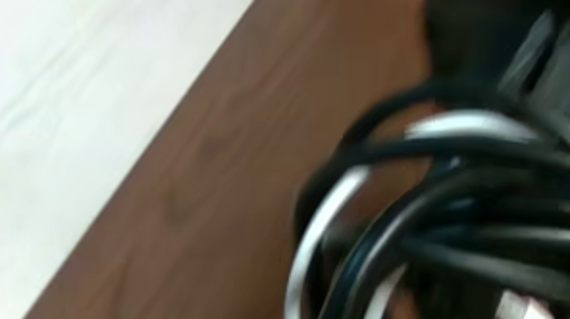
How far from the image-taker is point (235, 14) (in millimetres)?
854

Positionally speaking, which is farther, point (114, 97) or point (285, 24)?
point (285, 24)

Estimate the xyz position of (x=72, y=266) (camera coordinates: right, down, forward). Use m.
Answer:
(-0.206, 0.103, 0.620)

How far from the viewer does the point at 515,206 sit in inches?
4.39

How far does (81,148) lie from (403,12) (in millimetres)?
413

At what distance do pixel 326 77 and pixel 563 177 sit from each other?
2.017 ft

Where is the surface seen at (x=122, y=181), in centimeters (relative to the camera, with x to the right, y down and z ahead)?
(-17.5, 2.3, 68.7)

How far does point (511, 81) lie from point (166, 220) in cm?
51.1

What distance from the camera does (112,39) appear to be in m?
0.655

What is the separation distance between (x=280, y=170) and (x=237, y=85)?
0.541 feet

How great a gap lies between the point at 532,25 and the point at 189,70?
639 mm

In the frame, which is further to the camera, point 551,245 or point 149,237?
point 149,237

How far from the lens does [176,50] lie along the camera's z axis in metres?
0.749

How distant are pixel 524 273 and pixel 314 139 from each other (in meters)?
0.543

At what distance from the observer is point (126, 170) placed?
2.270ft

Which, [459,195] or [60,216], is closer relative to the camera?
[459,195]

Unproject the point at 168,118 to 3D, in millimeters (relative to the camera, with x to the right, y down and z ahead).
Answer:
(-136, -49, 744)

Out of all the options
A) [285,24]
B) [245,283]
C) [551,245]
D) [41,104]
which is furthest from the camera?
[285,24]

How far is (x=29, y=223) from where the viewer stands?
0.588 meters

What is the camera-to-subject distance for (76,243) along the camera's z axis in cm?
64.0

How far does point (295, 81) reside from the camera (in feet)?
2.395

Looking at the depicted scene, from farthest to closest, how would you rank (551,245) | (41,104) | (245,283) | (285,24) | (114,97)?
1. (285,24)
2. (114,97)
3. (41,104)
4. (245,283)
5. (551,245)

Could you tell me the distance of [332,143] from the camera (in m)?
0.639
